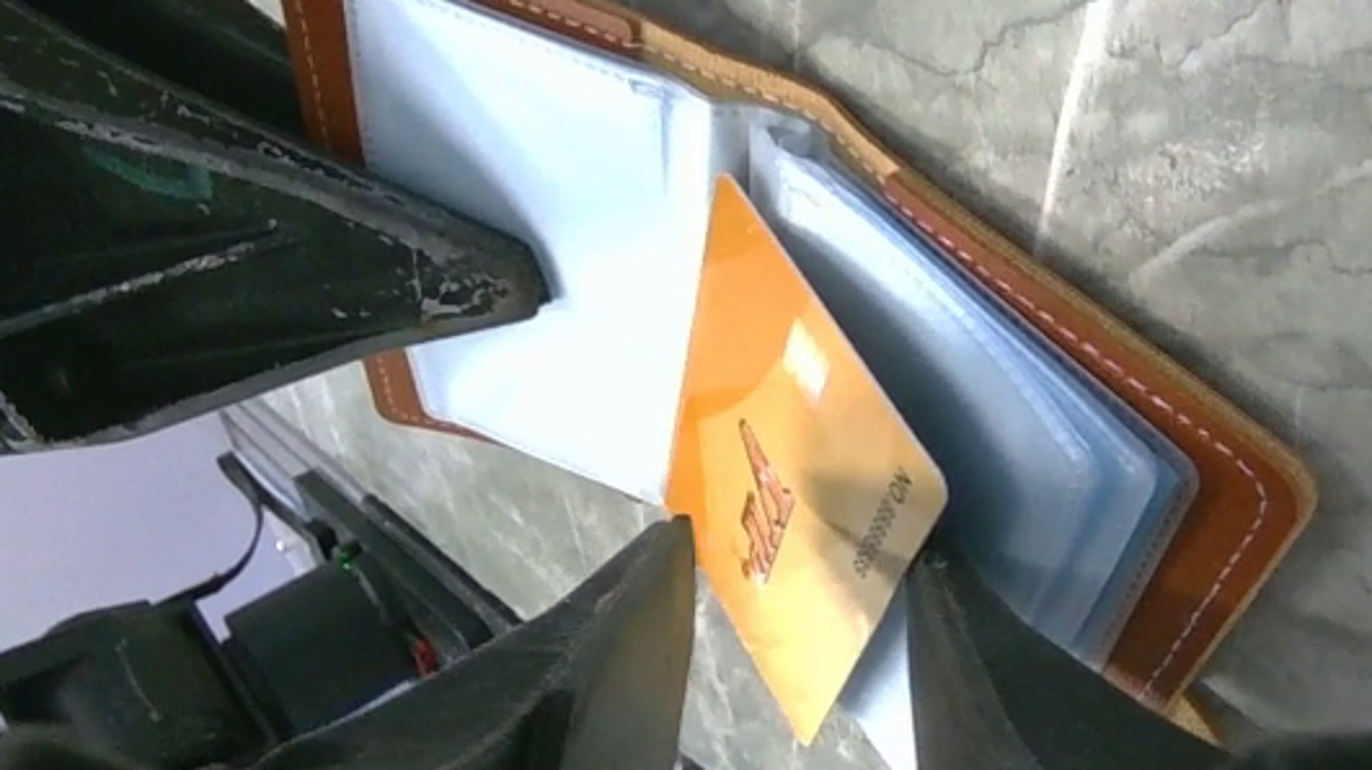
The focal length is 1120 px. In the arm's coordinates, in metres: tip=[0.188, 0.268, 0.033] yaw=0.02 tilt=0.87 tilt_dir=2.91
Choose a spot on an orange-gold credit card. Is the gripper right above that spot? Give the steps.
Orange-gold credit card: at (807, 492)
Spot straight below the gripper: (813, 533)
Error right in the image ≈ -0.002 m
Error up in the image ≈ 0.006 m
Image right, in the arm's axes = (cos(yaw), sin(yaw)) = (cos(0.02), sin(0.02)) = (1.000, 0.020)
Image up, in the arm's axes = (-sin(yaw), cos(yaw)) = (-0.020, 1.000)
Move = error right * image right + error up * image up = -0.002 * (1.000, 0.020) + 0.006 * (-0.020, 1.000) = (-0.002, 0.006) m
Goal = tip + move = (0.188, 0.268) + (-0.002, 0.006) = (0.186, 0.274) m
Distance to move = sqrt((-0.002)^2 + 0.006^2) = 0.006 m
Lined up (within 0.02 m)? 0.006 < 0.02, so yes
